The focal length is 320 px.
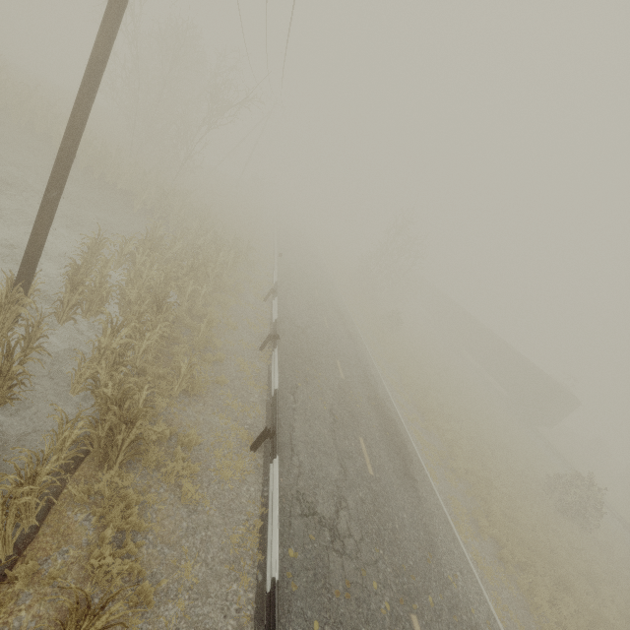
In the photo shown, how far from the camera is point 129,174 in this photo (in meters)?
18.4

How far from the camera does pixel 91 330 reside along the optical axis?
8.85 metres

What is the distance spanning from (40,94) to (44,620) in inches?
1245

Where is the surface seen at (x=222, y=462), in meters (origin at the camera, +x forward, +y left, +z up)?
(7.59, 2.22, -3.54)

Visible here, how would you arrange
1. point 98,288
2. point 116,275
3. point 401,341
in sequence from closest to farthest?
point 98,288 < point 116,275 < point 401,341

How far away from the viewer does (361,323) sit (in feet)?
86.9

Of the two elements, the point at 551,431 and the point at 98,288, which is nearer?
the point at 98,288

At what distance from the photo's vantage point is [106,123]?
27172 mm

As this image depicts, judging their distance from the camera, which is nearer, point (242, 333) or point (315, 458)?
point (315, 458)

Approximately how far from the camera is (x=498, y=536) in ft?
39.9

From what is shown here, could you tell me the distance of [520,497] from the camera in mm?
16500

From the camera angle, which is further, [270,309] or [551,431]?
[551,431]

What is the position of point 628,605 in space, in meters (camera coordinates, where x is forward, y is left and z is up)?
(14.22, -14.15, -13.13)

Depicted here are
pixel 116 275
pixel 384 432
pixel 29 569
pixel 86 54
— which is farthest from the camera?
pixel 86 54

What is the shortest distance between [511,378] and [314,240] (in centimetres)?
3232

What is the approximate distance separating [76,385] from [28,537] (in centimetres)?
274

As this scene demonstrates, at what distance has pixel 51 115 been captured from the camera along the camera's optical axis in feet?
57.7

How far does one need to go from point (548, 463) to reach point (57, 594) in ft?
102

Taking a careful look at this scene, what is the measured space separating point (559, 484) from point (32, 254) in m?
26.6

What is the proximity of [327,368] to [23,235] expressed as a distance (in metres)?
12.1

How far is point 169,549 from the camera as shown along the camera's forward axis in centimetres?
555

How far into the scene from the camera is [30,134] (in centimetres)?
1700
